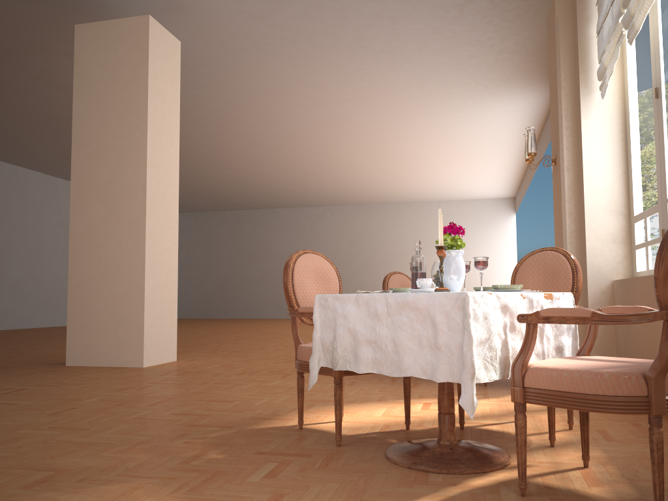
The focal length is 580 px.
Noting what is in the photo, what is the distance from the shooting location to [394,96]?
31.4 feet

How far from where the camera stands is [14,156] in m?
13.3

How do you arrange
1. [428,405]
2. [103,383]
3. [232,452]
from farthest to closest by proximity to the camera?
1. [103,383]
2. [428,405]
3. [232,452]

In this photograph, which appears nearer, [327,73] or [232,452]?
[232,452]

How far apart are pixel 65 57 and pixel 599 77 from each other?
678 cm

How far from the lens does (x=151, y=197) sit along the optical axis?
595cm

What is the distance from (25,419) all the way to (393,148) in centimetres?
1061

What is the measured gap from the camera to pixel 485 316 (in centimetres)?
197

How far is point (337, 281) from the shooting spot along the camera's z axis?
320cm

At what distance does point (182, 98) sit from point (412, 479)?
870cm

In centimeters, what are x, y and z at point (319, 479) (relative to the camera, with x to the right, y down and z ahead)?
(-5, 81, 212)

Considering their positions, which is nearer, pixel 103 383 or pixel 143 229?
pixel 103 383

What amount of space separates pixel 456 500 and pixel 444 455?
398 mm

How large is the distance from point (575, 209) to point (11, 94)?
875 centimetres

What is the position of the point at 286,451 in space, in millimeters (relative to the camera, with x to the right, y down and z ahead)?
(-205, 841, 2513)

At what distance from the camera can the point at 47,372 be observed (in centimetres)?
541

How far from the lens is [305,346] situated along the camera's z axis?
2.79m

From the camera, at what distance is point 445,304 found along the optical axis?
1.98 m

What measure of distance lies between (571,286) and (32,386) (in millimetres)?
3965

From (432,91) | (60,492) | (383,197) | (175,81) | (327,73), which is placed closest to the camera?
(60,492)

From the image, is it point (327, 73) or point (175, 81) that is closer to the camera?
point (175, 81)

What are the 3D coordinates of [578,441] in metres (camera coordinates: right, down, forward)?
(1.12, 0.84, 2.65)

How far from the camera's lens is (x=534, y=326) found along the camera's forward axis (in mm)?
1907
